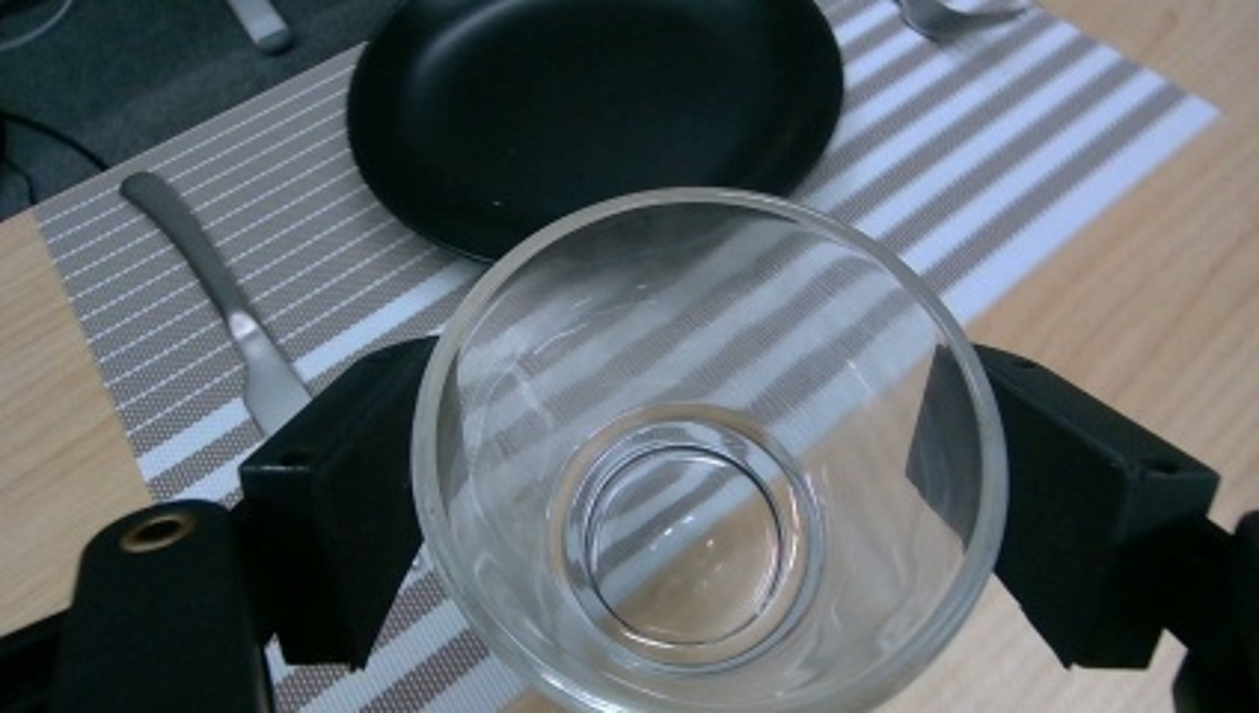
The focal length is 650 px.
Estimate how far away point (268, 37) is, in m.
1.30
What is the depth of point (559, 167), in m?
0.28
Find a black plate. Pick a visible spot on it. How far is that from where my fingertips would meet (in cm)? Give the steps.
Where the fingertips would meet: at (688, 393), depth ≈ 11.2 cm
Black plate: at (538, 108), depth ≈ 29.4 cm
Ahead = object depth − fingertip depth = 29.4 − 11.2 = 18.2 cm
Right of the fingertips ≈ -5.1 cm
Down from the fingertips ≈ -12.0 cm
Distance = √(ahead² + right² + down²) = √(18.2² + (-5.1)² + (-12.0)²) = 22.4 cm
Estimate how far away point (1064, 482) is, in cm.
7.5
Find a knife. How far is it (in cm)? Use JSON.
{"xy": [277, 393], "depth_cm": 24.3}
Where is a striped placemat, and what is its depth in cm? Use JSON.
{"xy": [1008, 126], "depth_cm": 28.5}
